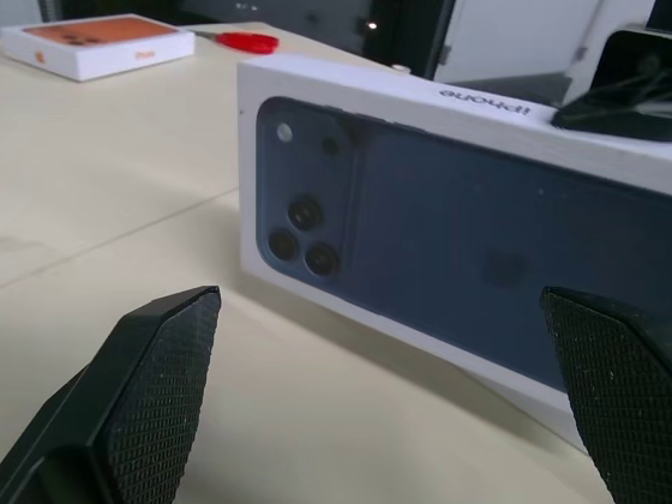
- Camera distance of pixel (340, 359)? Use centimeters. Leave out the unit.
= 22.0
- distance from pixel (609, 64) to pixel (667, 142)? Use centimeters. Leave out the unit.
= 9.4
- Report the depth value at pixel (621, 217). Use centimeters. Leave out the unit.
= 12.9
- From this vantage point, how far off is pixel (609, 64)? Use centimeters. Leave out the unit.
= 20.0
